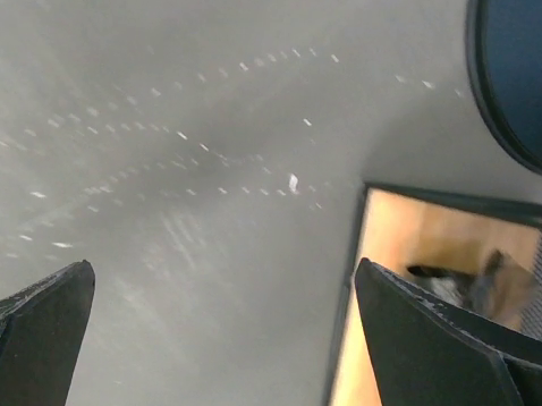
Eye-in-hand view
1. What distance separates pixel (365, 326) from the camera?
14.8 centimetres, roughly.
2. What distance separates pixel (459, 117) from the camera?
34.1 centimetres, roughly.
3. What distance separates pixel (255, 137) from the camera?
29.5 centimetres, roughly.
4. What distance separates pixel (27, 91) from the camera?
24.8 centimetres, roughly.
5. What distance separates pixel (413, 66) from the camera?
32.2 centimetres, roughly.
